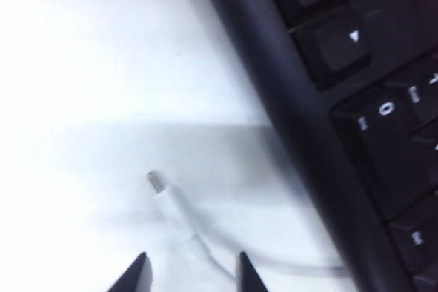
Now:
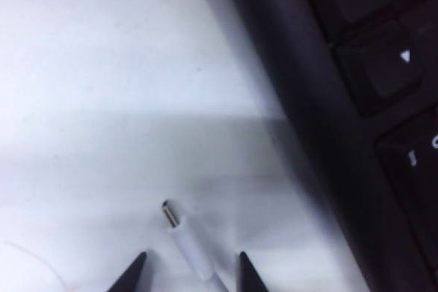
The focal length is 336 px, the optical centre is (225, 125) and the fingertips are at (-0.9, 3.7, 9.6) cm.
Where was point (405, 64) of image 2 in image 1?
[353, 43]
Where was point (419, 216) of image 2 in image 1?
[371, 175]
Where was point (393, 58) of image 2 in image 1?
[344, 38]
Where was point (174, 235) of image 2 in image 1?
[158, 199]
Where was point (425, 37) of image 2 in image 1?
[372, 19]
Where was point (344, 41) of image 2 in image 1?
[301, 23]
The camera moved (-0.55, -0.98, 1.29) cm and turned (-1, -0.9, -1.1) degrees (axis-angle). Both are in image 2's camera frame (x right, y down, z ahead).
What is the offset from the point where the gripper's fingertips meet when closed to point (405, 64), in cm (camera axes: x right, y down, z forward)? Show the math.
Match in image 1: (353, 43)
Lens distortion: small
With the camera's turn undone = (353, 43) rotated by (1, 0.9, 1.1) degrees = (361, 39)
Disparity in x = 361 - 405 = -44 px
Pixels from centre = 361 - 225 = 136 px
Depth = (focal length × move right - pixels from centre × move ahead) / disparity = (336 × (-0.55) - 136 × 1.29) / (-44) = (-184.8 - 175.44) / (-44) = -360.24 / (-44) = 8.2 cm
Right of the camera = (x - centre x) × depth / focal length = (405 - 225) × 8.2 / 336 = 4.4 cm
Down from the camera = (y - centre y) × depth / focal length = (64 - 125) × 8.2 / 336 = -1.5 cm
Offset = (right, down, depth) - fingertips = (4.4, -1.5, 8.2) - (-0.9, 3.7, 9.6) = (5.3, -5.2, -1.4) cm
Between the fingers? no
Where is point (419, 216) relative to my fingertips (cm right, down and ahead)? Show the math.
Match in image 1: (371, 175)
Lens distortion: small
With the camera's turn undone = (371, 175) rotated by (1, 0.9, 1.1) degrees = (376, 172)
Disparity in y = 172 - 216 = -44 px
Pixels from centre = 172 - 125 = 47 px
Depth = (focal length × move down - pixels from centre × move ahead) / disparity = (336 × (-0.98) - 47 × 1.29) / (-44) = (-329.28 - 60.63) / (-44) = -389.91 / (-44) = 8.9 cm
Right of the camera = (x - centre x) × depth / focal length = (419 - 225) × 8.9 / 336 = 5.1 cm
Down from the camera = (y - centre y) × depth / focal length = (216 - 125) × 8.9 / 336 = 2.4 cm
Offset = (right, down, depth) - fingertips = (5.1, 2.4, 8.9) - (-0.9, 3.7, 9.6) = (6.0, -1.3, -0.7) cm
Between the fingers? no
